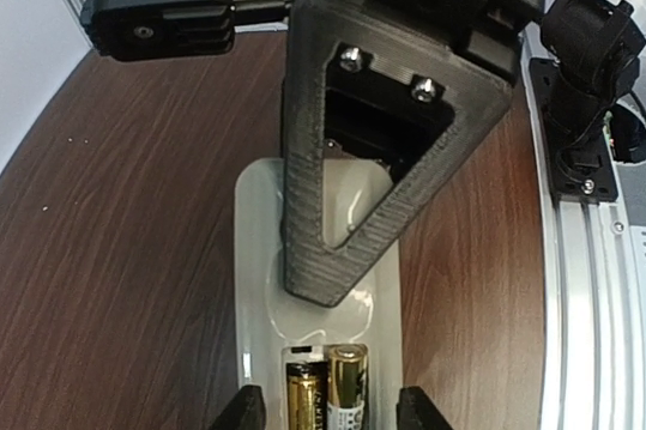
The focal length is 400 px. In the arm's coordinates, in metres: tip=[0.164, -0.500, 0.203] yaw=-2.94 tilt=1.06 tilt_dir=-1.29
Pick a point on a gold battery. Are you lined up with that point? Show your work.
Gold battery: at (346, 358)
Spot straight below the gripper: (335, 408)
Error right in the picture ≈ 0.004 m
Error up in the picture ≈ 0.013 m
Picture right, in the arm's axes = (cos(yaw), sin(yaw)) = (cos(-2.94), sin(-2.94)) = (-0.980, -0.200)
Picture up, in the arm's axes = (-sin(yaw), cos(yaw)) = (0.200, -0.980)
Move = error right × picture right + error up × picture up = 0.004 × (-0.980, -0.200) + 0.013 × (0.200, -0.980) = (-0.001, -0.014) m
Target = tip + move = (0.164, -0.500) + (-0.001, -0.014) = (0.163, -0.514) m
Distance to move = √((-0.001)² + (-0.014)²) = 0.014 m
Lined up (within 0.02 m)? 0.014 < 0.02, so yes
